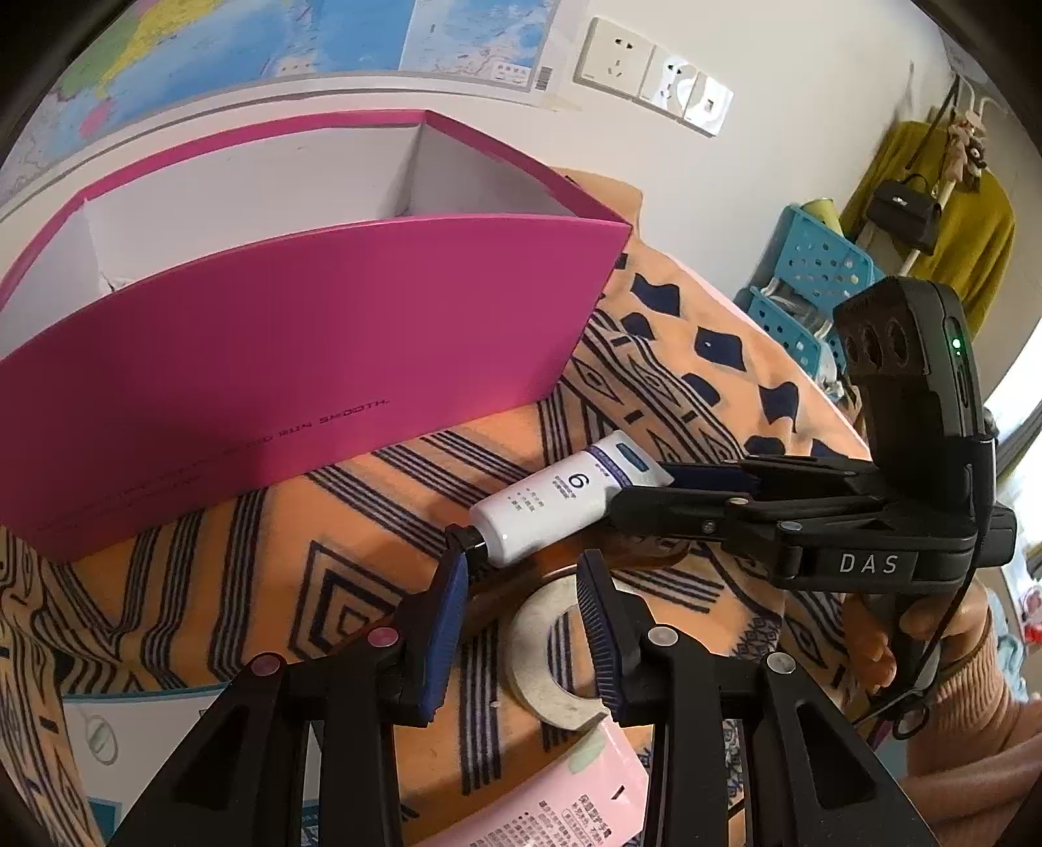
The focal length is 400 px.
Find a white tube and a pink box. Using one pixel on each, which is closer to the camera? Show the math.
White tube: at (559, 501), depth ≈ 14.2 cm
Pink box: at (262, 304), depth ≈ 8.6 cm
Depths: 8.6 < 14.2
Answer: pink box
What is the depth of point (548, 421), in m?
0.21
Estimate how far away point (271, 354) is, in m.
0.10
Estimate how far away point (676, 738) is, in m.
0.05
